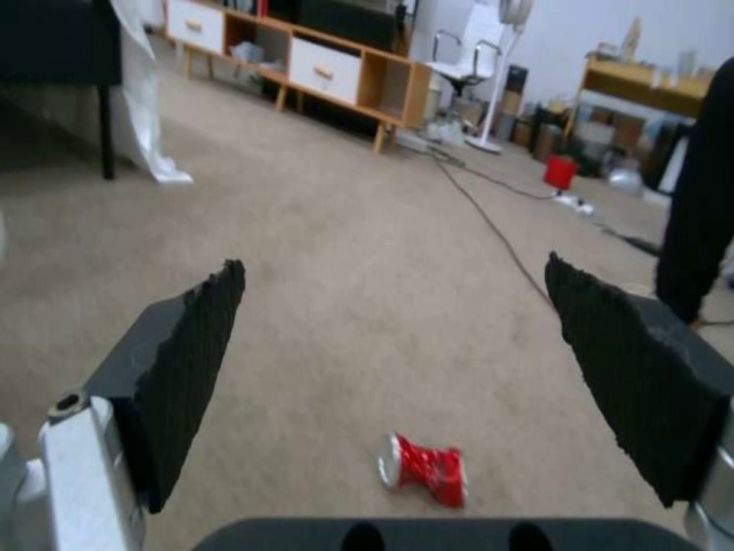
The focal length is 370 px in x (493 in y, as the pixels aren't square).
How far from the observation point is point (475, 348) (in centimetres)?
79.7

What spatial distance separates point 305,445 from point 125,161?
1.003 m

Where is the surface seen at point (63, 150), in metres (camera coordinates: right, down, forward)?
(-0.889, -0.277, 1.079)

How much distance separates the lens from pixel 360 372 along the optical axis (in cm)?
65.3

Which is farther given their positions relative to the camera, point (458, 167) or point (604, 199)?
point (604, 199)

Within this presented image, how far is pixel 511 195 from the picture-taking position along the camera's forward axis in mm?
2039

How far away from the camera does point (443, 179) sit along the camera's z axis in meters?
1.943

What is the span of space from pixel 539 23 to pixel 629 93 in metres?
1.221

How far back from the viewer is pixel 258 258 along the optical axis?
874 millimetres

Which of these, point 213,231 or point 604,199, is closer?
point 213,231

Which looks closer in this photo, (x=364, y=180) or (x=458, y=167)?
(x=364, y=180)

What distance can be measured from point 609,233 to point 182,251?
1982 millimetres

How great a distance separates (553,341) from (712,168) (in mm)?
393

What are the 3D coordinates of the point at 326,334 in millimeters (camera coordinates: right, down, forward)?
(-80, 82, 714)

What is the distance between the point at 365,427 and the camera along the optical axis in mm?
561

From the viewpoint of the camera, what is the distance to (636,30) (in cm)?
321.3

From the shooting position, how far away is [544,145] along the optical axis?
11.192 feet
